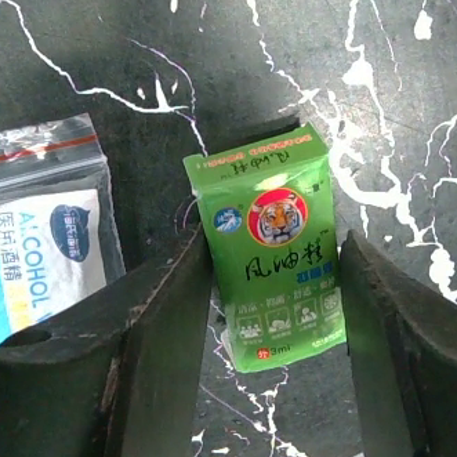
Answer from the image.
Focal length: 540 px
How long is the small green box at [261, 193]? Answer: 60 mm
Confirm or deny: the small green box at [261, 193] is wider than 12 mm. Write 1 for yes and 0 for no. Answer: 1
